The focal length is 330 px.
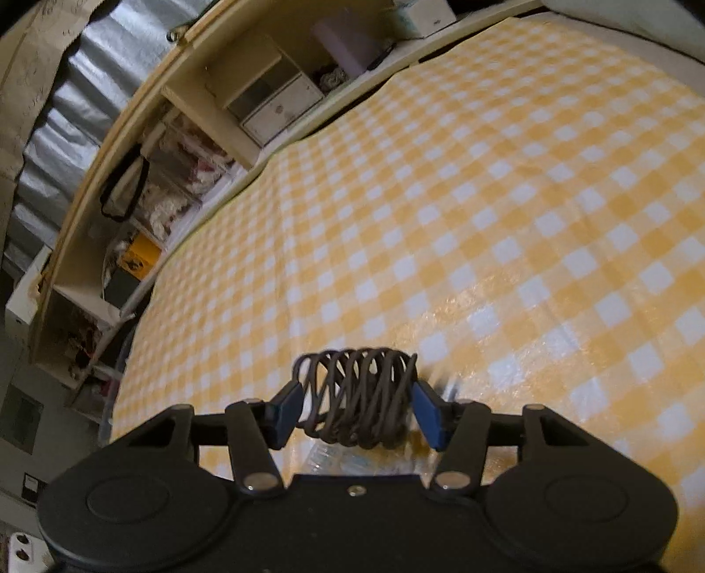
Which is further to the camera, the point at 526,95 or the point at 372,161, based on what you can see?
the point at 372,161

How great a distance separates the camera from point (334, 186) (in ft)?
1.288

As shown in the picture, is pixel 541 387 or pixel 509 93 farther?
pixel 509 93

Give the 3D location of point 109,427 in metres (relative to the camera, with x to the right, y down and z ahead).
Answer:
(-0.693, 0.333, 0.660)

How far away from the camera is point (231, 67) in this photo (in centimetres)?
50.3

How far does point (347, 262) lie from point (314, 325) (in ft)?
0.222

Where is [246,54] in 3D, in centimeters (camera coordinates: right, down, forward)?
(-23.3, -51.3, 49.2)

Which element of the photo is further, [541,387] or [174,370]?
[174,370]

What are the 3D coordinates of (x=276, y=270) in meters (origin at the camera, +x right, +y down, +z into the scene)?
(-0.099, -0.042, 0.375)

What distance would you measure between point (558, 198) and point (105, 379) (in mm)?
1522

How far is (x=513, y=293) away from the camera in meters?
0.199

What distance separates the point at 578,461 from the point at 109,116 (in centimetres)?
115.3

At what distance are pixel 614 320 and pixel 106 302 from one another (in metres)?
1.155

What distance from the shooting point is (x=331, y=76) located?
554mm

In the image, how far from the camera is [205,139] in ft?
1.836

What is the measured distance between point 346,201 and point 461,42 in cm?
40.4

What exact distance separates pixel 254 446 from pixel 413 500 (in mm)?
38

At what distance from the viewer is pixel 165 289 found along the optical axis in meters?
0.597

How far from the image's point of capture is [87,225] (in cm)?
70.4

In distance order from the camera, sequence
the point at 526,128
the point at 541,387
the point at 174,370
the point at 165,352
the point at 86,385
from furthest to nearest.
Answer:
1. the point at 86,385
2. the point at 165,352
3. the point at 174,370
4. the point at 526,128
5. the point at 541,387

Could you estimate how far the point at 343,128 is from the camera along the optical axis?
1.509 feet

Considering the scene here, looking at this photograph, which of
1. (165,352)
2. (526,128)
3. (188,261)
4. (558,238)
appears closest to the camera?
(558,238)

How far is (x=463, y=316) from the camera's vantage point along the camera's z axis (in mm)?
215
